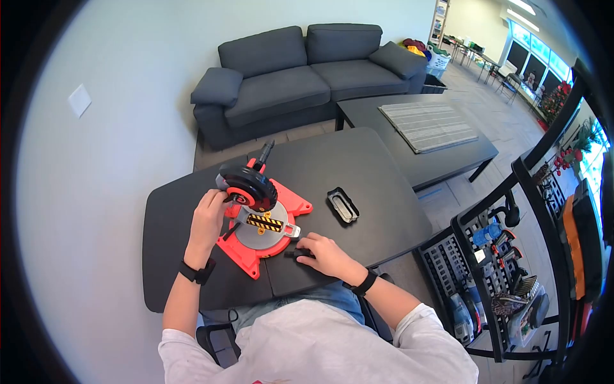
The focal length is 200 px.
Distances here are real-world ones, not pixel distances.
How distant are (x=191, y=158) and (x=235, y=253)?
108.2 cm

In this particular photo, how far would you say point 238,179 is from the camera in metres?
0.358

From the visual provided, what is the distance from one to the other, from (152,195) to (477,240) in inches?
59.51

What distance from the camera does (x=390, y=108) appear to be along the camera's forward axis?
44.63 inches

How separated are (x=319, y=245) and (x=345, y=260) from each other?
64 millimetres

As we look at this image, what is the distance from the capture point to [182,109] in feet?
3.076

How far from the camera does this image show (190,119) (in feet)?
3.454

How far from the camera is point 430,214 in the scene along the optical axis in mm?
1198

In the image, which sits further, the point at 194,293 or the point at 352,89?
the point at 352,89

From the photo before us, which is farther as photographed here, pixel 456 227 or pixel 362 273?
pixel 456 227

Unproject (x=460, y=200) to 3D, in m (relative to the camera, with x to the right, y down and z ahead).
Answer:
(1.134, 0.032, 1.250)

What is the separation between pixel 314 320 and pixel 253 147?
1303 millimetres

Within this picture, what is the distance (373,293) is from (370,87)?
155.4cm

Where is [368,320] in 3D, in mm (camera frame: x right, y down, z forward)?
(168, 406, 532)

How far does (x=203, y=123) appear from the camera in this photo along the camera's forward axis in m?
1.268

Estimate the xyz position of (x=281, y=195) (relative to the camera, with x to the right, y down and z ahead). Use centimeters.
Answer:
(-9.3, 0.0, 52.6)

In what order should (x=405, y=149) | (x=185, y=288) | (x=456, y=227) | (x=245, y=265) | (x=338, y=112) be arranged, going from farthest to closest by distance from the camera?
(x=338, y=112)
(x=405, y=149)
(x=456, y=227)
(x=245, y=265)
(x=185, y=288)

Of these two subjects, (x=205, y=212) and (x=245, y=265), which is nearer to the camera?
(x=205, y=212)

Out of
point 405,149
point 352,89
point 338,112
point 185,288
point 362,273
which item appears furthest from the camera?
point 352,89

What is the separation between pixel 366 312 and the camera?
547 mm

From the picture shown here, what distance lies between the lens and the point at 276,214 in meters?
0.497

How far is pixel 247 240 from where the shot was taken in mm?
465

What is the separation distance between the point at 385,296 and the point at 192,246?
1.352 ft
